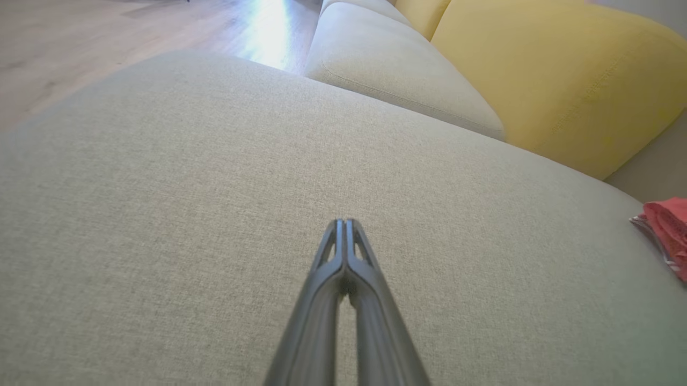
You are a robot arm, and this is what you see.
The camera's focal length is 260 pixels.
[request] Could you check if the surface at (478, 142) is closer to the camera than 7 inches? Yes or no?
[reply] No
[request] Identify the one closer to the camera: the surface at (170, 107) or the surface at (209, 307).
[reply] surface at (209, 307)
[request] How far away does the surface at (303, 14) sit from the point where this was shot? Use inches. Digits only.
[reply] 100.1
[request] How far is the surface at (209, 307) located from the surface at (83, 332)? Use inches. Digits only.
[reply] 2.5
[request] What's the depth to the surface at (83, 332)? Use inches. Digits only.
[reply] 5.2
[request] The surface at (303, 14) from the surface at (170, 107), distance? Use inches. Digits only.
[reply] 113.9
